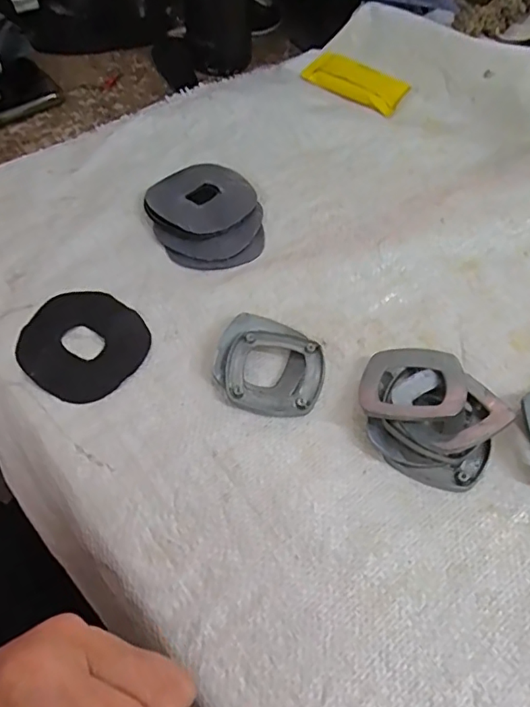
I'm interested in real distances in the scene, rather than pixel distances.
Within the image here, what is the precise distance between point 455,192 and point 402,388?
212 mm

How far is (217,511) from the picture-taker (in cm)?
29.7

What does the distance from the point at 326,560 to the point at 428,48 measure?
49.6 cm

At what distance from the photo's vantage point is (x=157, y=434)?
0.32m

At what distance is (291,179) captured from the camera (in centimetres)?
45.6

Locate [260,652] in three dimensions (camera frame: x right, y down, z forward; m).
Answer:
(-0.002, 0.148, 0.261)

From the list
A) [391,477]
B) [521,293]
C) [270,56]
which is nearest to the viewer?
[391,477]

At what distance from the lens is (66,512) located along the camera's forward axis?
0.30 m

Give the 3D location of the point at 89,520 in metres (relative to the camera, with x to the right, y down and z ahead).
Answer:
(-0.098, 0.092, 0.292)

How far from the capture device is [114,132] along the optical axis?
0.47 meters

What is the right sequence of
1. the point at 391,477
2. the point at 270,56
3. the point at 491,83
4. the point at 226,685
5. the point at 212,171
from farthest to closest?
the point at 270,56 > the point at 491,83 > the point at 212,171 > the point at 391,477 > the point at 226,685

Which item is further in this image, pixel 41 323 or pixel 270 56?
pixel 270 56

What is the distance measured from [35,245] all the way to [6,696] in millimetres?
313

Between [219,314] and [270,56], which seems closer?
[219,314]

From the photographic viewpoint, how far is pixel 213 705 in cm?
24.9

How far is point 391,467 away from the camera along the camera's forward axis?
316 mm

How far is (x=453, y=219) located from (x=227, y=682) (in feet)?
1.16

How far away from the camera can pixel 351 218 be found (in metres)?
0.43

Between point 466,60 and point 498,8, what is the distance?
0.402ft

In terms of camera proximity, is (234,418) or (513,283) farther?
(513,283)

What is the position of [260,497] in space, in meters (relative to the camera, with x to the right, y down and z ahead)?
(-0.003, 0.083, 0.302)

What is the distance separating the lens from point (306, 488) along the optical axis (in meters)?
0.30

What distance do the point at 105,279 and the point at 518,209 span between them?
12.90 inches
